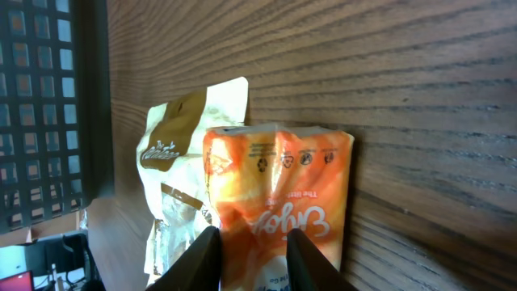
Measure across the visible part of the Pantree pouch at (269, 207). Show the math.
Physical size ≈ 4.9 cm
Opposite edges: (214, 207), (345, 207)
Apparent size = 345 - 214 = 131 px
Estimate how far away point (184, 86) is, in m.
0.211
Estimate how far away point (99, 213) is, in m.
0.543
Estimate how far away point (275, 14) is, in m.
0.132
